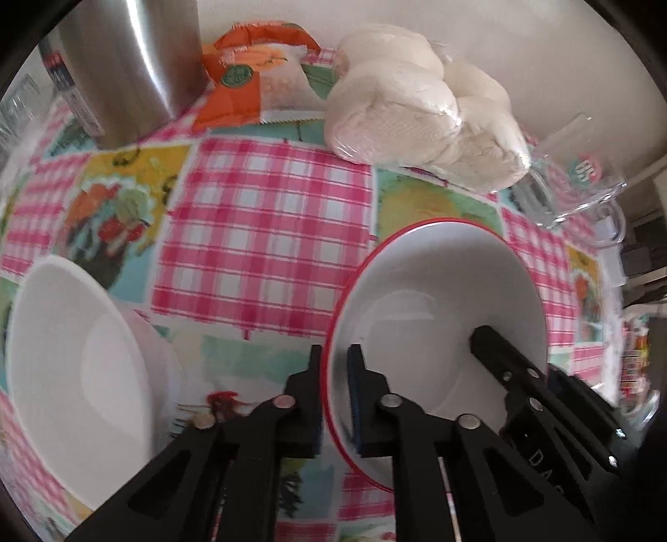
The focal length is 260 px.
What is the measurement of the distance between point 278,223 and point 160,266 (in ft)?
0.246

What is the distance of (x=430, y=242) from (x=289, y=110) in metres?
0.127

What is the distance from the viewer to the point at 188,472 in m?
0.044

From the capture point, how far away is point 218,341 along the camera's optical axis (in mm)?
124

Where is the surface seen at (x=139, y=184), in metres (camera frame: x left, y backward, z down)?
(0.134, -0.129, -0.070)

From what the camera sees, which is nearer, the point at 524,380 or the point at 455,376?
the point at 524,380

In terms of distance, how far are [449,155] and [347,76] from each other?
7.9 cm

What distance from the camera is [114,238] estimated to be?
0.393 ft

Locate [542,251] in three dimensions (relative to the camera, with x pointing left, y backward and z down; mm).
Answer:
(-202, -184, -34)

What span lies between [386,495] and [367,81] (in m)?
0.239

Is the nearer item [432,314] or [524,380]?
[524,380]

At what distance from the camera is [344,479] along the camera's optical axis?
0.121m

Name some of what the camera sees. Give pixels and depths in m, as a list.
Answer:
- red-rimmed white ceramic bowl (438, 300): 0.136 m
- pink-checked tablecloth (259, 217): 0.139 m
- orange packet (249, 75): 0.113 m
- wrapped white dough rolls (417, 112): 0.104 m

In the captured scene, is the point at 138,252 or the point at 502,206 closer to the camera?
the point at 138,252

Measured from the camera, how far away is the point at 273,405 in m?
0.074

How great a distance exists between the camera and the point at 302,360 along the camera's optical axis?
131 mm

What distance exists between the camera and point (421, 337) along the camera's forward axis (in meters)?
0.138

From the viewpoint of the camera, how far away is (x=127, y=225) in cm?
12.3
